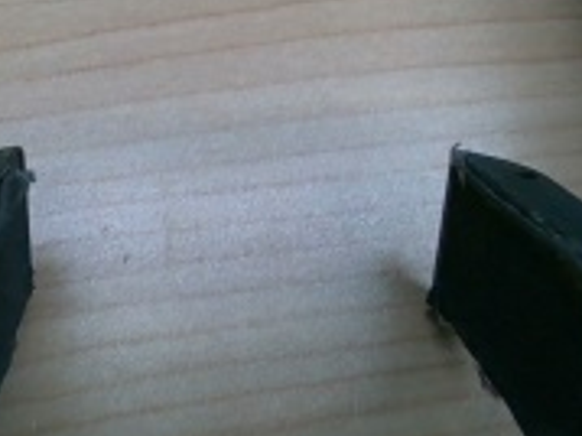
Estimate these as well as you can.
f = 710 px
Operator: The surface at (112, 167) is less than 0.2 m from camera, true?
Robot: Yes
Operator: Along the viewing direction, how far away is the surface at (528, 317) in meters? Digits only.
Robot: 0.081
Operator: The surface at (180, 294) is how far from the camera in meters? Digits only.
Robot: 0.107
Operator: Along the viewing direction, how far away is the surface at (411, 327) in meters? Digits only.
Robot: 0.112
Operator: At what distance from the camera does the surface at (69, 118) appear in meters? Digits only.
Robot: 0.116
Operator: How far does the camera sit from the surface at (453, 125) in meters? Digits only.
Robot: 0.128
